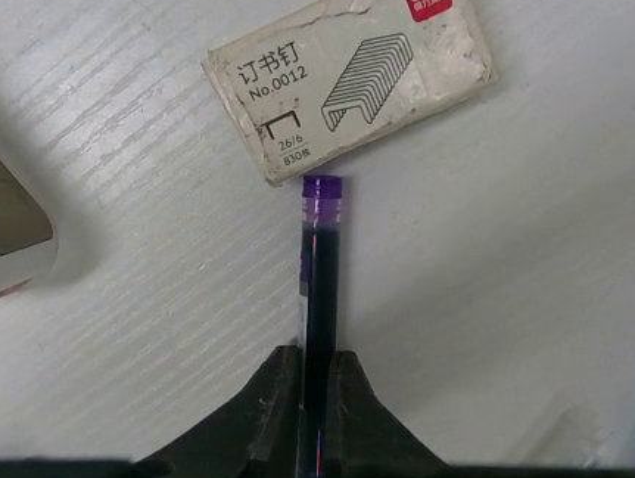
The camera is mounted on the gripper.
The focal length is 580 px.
**Pixel [58, 300] is how far from pixel [364, 272]?
A: 0.078 m B: 0.045 m**
A

**Range to pixel [498, 211]?
A: 0.139 m B: 0.448 m C: 0.250 m**
A

**Is pixel [246, 86] nearer the camera than pixel [397, 424] is?
A: Yes B: No**
B

